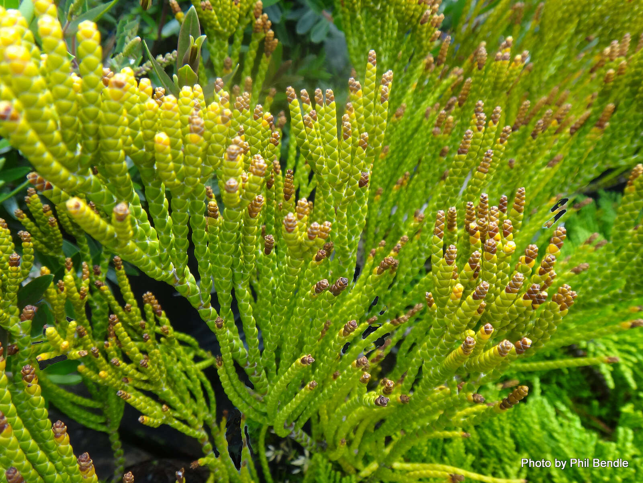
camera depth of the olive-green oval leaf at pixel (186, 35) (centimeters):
18.7
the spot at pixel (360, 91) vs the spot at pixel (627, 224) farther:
spot at pixel (627, 224)
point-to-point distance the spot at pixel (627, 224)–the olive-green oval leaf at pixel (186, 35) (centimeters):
22.1
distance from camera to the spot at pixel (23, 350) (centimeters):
16.6
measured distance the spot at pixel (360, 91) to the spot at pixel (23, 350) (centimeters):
15.4
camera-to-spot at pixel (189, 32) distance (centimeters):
19.0
